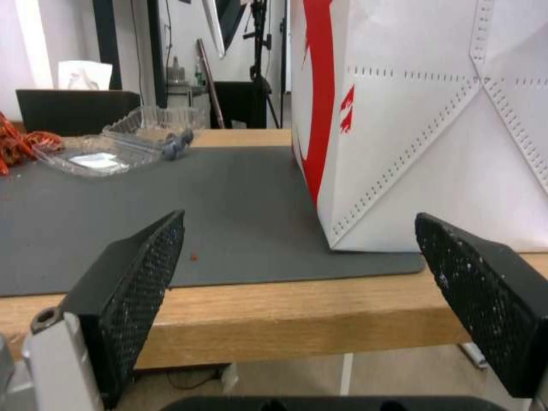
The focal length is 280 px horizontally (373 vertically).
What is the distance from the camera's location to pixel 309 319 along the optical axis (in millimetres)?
144

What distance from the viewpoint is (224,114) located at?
2792 mm

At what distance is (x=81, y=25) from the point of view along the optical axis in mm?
805

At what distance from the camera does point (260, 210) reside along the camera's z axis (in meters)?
0.269

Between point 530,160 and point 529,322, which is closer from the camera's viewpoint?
point 529,322

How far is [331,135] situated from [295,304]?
88 mm

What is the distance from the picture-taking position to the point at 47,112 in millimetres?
630

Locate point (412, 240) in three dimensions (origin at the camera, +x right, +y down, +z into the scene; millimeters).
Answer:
(95, 18, 190)

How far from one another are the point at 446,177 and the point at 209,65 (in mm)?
2872

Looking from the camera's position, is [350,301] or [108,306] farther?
[350,301]

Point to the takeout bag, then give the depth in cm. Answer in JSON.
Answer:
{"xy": [445, 126], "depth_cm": 17.2}

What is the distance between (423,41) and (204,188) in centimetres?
24.4

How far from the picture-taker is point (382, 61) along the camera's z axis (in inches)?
6.41

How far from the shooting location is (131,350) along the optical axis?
0.253ft

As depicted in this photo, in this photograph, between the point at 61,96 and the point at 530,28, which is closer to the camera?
the point at 530,28

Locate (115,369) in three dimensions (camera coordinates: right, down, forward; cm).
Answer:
(-4.0, 3.1, 7.0)

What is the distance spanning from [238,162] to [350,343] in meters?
0.322

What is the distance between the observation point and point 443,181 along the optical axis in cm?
18.0
